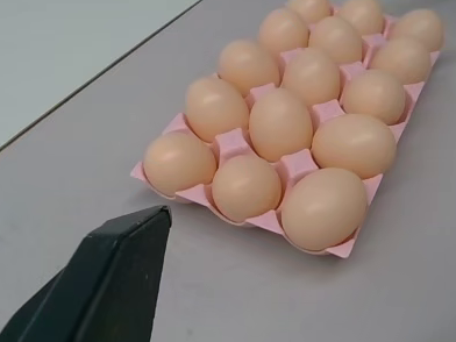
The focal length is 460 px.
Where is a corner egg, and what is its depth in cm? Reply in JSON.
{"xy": [356, 143], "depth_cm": 24.8}
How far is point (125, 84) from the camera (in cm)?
35.5
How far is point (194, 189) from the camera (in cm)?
25.3
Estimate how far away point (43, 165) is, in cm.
30.1
